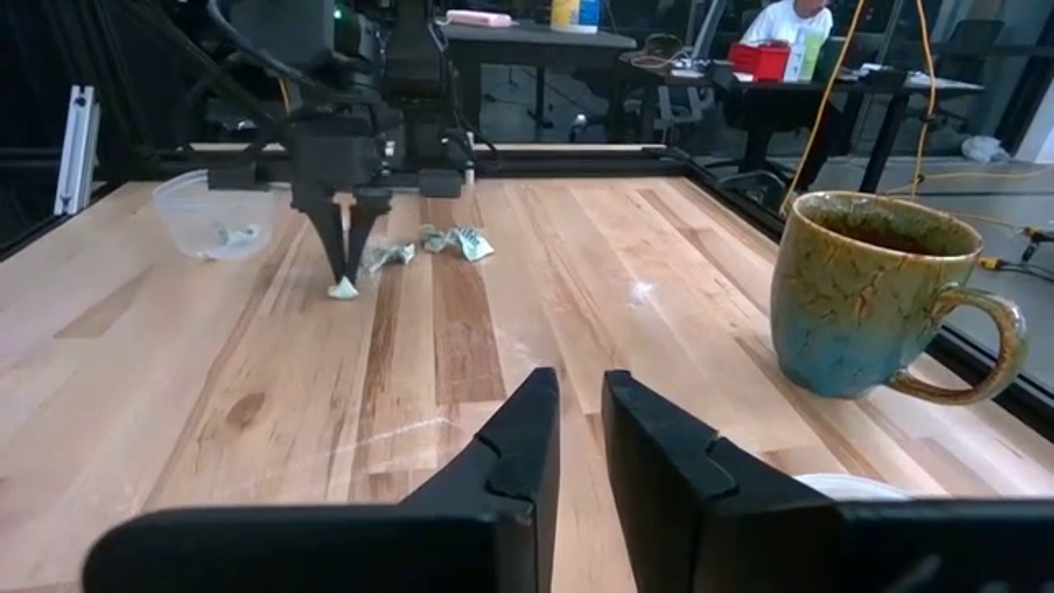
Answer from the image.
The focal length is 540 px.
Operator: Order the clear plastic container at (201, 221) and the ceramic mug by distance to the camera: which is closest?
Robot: The ceramic mug.
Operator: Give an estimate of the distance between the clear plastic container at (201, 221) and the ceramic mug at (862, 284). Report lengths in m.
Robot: Around 0.496 m.
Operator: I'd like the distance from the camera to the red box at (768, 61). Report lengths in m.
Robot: Around 2.287 m.
